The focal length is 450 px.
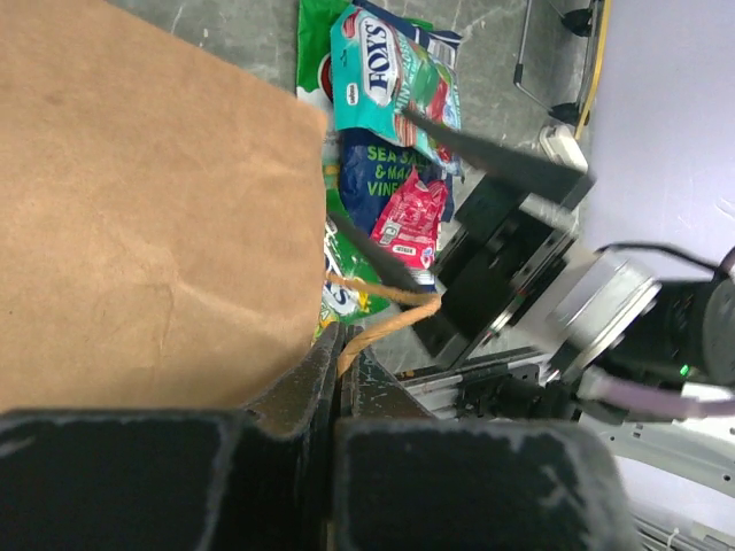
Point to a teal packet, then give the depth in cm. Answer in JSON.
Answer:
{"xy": [391, 75], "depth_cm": 39.5}

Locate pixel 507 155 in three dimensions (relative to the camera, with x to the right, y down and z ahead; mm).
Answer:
(80, -70, 254)

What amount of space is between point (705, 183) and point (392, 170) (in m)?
0.596

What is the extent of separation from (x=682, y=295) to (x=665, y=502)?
0.750m

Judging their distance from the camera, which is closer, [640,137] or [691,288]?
[691,288]

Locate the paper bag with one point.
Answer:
[149, 230]

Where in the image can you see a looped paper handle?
(397, 320)

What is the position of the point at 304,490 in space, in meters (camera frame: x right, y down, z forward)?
(-0.008, 0.027, 0.058)

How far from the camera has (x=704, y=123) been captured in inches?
28.23

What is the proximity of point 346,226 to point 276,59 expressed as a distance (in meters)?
0.216

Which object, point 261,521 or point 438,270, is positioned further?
point 438,270

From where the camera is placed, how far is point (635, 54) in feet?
2.606

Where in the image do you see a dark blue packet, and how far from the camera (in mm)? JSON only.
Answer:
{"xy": [373, 172], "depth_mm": 423}

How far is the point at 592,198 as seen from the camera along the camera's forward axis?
0.859m

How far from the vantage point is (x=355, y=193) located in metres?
0.424

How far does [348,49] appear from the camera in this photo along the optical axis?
40.3 centimetres

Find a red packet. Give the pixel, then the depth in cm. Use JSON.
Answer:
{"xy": [410, 212], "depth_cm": 45.1}

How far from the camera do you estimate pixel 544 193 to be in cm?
23.4

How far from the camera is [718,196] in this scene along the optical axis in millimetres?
706

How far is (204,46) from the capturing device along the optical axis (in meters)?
0.367

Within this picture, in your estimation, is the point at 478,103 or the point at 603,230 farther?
the point at 603,230

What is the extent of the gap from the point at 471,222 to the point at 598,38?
387mm
